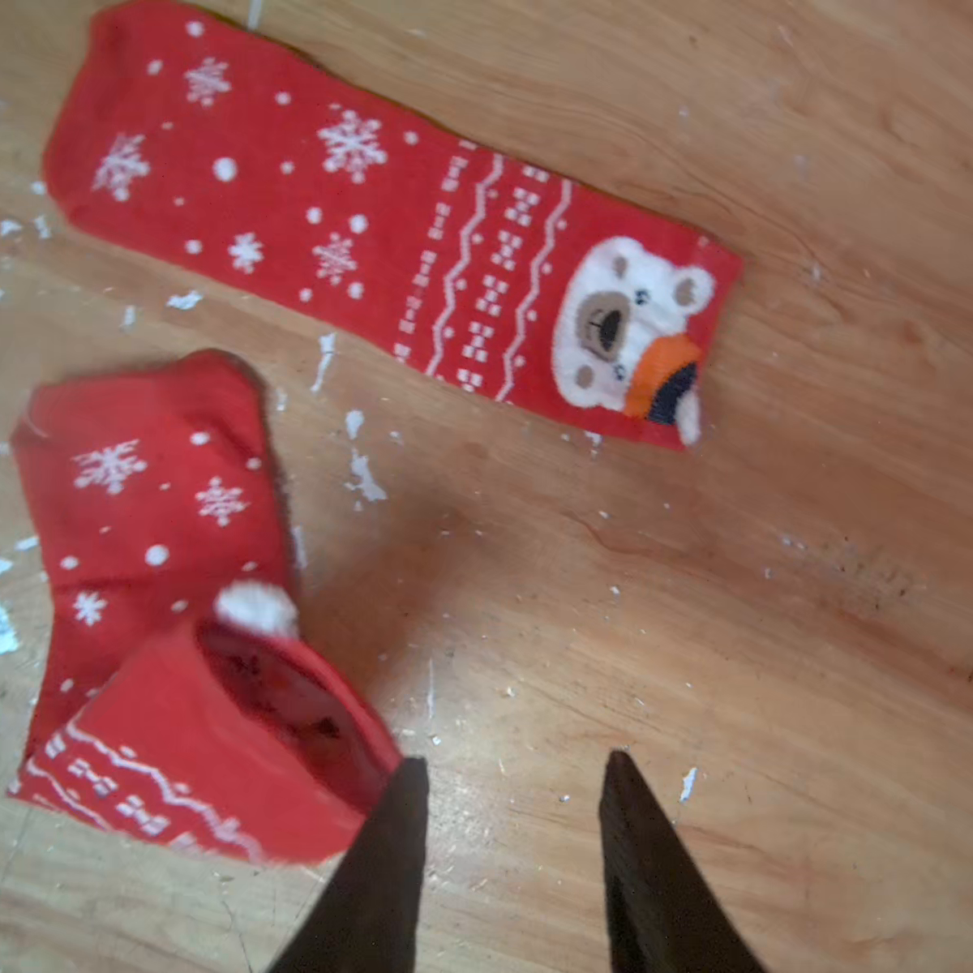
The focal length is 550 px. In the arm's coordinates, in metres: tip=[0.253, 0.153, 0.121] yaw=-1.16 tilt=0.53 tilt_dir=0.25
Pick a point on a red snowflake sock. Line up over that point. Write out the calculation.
Red snowflake sock: pixel (125, 471)
Where the gripper would land: (494, 641)
Error right in the picture ≈ -0.129 m
Error up in the picture ≈ 0.056 m
Picture right, in the arm's axes = (cos(yaw), sin(yaw)) = (cos(-1.16), sin(-1.16)) = (0.399, -0.917)
Picture up, in the arm's axes = (-sin(yaw), cos(yaw)) = (0.917, 0.399)
Move = error right * picture right + error up * picture up = -0.129 * (0.399, -0.917) + 0.056 * (0.917, 0.399) = (0.000, 0.141) m
Target = tip + move = (0.253, 0.153) + (0.000, 0.141) = (0.253, 0.294) m
Distance to move = sqrt(0.000^2 + 0.141^2) = 0.141 m
Lined up before moving (within 0.02 m)? 0.141 >= 0.02, so no
